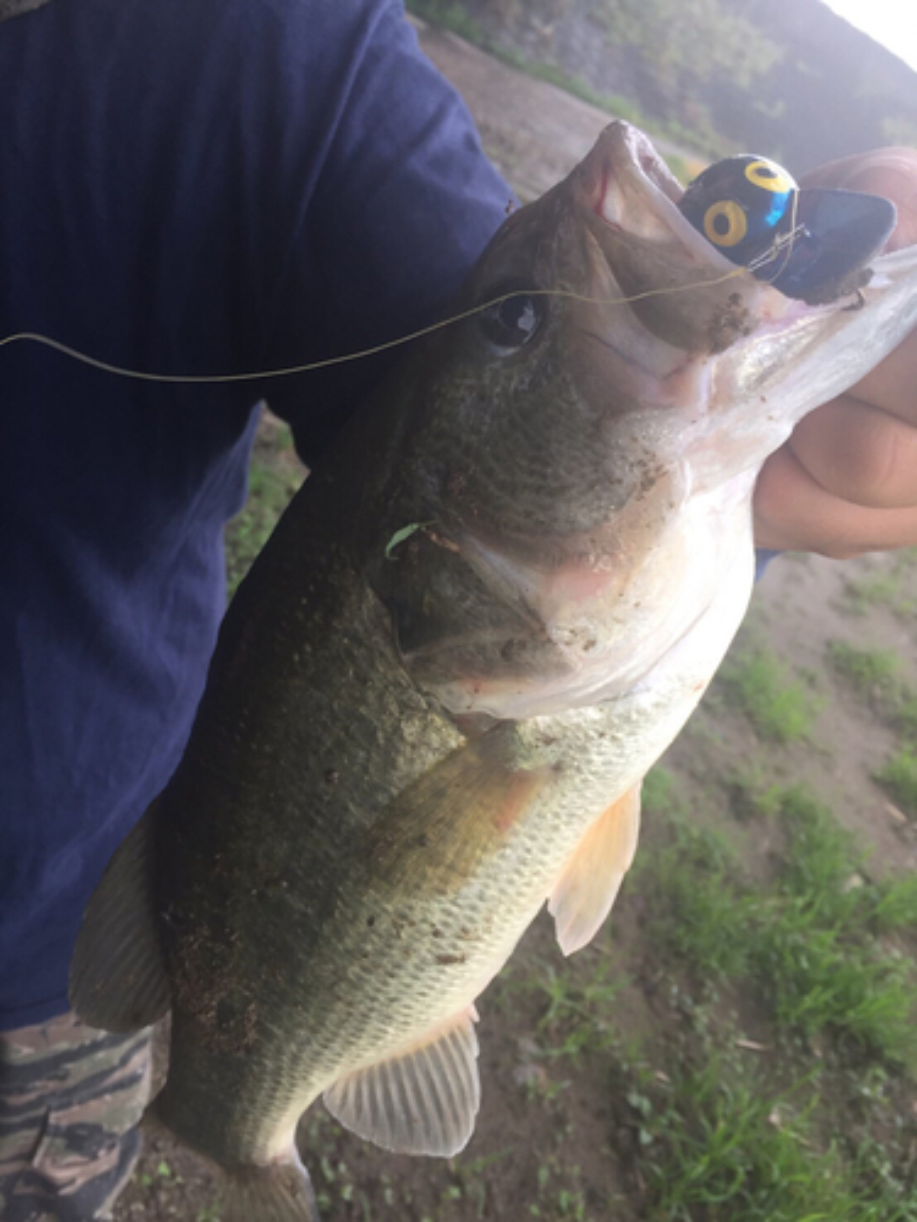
What's the distance from my viewpoint to the topwater lure at pixel (788, 226) (millimetres)? Answer: 280 millimeters
Which is nearer to the camera, would you say: the spot at pixel (551, 382) or the spot at pixel (245, 903)? Answer: The spot at pixel (551, 382)
Where along the depth axis is the spot at pixel (397, 260), counting from the camera (millimetres)? Answer: 361 millimeters
The spot at pixel (463, 717) — depth (millimetres)? Answer: 362 millimeters
distance the spot at pixel (463, 717) and the topwater lure at pixel (788, 226)
Use millimetres. Answer: 175 millimeters
how far between the spot at pixel (397, 260) and the spot at pixel (245, 903)
Use millimetres. Answer: 234 millimeters
